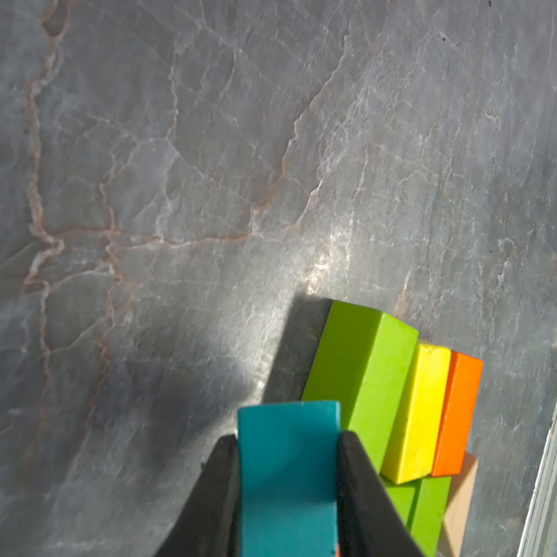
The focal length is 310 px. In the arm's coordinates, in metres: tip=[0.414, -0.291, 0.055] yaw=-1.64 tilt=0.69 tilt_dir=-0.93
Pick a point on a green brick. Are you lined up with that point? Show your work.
Green brick: at (365, 346)
Where the gripper would land, going straight down: (279, 451)
Gap right in the picture: about 0.046 m
Gap up in the picture: about 0.022 m
Picture right, in the arm's axes = (cos(yaw), sin(yaw)) = (cos(-1.64), sin(-1.64)) = (-0.069, -0.998)
Picture up, in the arm's axes = (-sin(yaw), cos(yaw)) = (0.998, -0.069)
Move = gap right * picture right + gap up * picture up = 0.046 * (-0.069, -0.998) + 0.022 * (0.998, -0.069) = (0.019, -0.047) m
Goal = tip + move = (0.414, -0.291) + (0.019, -0.047) = (0.433, -0.338) m
Length of the move = sqrt(0.019^2 + (-0.047)^2) = 0.051 m
Lined up (within 0.02 m)? 0.051 >= 0.02, so no
